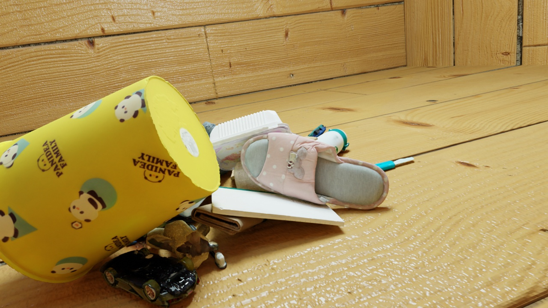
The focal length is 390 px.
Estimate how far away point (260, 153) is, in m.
0.924
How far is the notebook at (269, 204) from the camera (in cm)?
67.1
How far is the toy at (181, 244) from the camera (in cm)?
61.1
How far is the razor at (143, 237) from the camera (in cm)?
71.7
